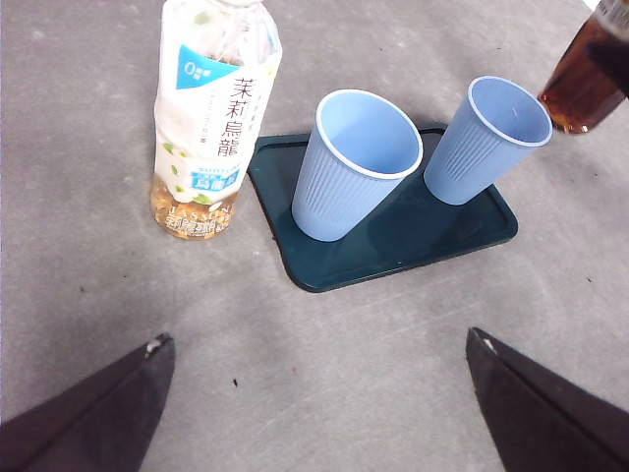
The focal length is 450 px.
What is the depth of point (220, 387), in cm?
30.4
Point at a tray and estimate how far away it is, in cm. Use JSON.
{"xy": [413, 237], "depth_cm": 42.2}
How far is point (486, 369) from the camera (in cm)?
10.8
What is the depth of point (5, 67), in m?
0.381
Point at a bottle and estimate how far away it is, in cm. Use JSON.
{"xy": [211, 119], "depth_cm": 24.6}
